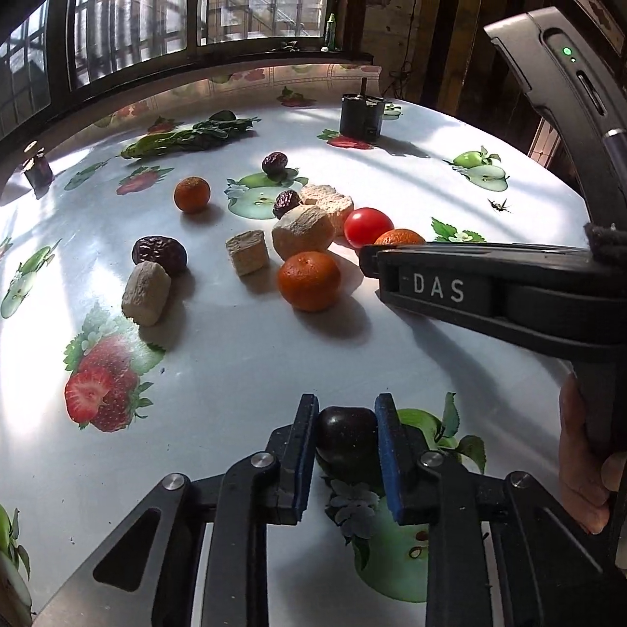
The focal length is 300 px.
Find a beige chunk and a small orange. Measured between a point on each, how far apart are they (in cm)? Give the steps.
Beige chunk: at (145, 293), depth ≈ 13.0 cm
Small orange: at (309, 277), depth ≈ 14.5 cm
Offset across the image ≈ 8.8 cm
Depth offset = 14.5 - 13.0 = 1.5 cm
Total distance = sqrt(offset across the image^2 + depth offset^2) = sqrt(8.8^2 + 1.5^2) = 8.9 cm
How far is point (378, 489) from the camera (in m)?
0.110
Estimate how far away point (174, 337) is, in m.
0.143
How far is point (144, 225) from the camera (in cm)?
19.9
